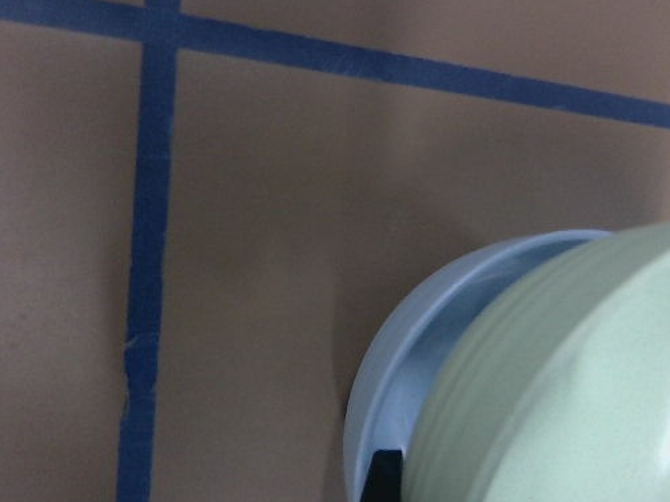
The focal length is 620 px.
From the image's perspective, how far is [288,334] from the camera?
0.209 metres

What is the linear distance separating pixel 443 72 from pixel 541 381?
5.67 inches

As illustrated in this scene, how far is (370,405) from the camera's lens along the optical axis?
0.161 meters

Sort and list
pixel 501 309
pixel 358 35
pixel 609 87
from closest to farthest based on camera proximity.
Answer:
pixel 501 309
pixel 358 35
pixel 609 87

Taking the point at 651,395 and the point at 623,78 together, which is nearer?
the point at 651,395

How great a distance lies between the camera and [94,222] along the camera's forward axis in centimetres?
18.7

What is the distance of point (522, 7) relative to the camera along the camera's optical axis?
224 mm

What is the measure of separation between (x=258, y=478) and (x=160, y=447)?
3.5 cm

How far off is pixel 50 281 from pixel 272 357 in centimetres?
7.2

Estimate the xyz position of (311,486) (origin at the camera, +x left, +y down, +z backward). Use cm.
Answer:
(0.8, 8.4, -21.9)

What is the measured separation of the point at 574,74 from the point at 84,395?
20.6 cm

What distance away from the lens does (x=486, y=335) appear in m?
0.124

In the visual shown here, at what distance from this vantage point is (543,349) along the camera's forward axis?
103 mm

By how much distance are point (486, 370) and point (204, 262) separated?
110mm

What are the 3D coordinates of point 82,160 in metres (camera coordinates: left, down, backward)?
(0.074, -0.026, -0.184)

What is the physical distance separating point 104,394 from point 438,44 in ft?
0.522

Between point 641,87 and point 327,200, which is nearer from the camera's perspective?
point 327,200

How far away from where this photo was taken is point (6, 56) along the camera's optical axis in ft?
0.573

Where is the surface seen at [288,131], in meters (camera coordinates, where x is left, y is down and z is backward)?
(0.015, -0.039, -0.202)

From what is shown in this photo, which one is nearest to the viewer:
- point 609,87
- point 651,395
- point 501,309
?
point 501,309

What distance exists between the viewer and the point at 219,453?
0.680ft

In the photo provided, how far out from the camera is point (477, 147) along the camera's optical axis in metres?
0.224

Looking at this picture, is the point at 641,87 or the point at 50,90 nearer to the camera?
the point at 50,90
